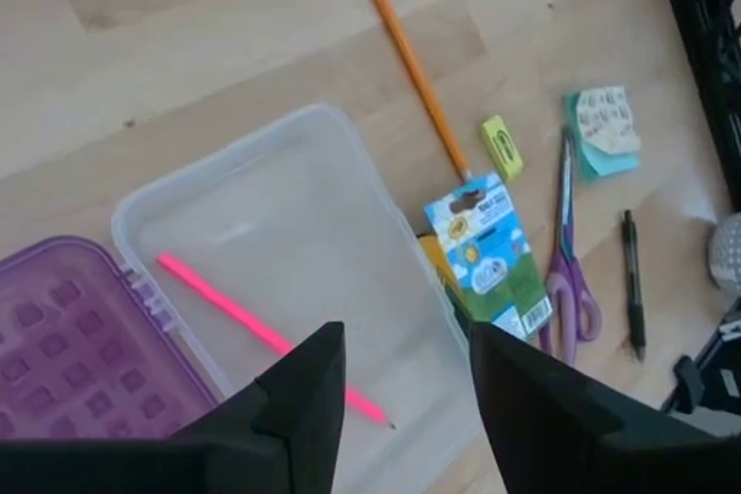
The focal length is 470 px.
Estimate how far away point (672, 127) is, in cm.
48.0
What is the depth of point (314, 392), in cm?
7.3
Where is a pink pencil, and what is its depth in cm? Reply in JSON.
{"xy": [180, 271], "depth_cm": 23.3}
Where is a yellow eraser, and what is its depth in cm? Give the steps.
Position in the image: (495, 131)
Opposite edges: (488, 120), (515, 176)
Size in pixels = sqrt((515 - 488)^2 + (176 - 120)^2) = 62 px
True size: about 4.6 cm
Depth = focal length * true size / size in pixels = 470 * 4.6 / 62 = 34.9 cm
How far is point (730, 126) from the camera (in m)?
0.505
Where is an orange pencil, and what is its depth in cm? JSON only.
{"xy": [398, 38], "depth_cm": 30.9}
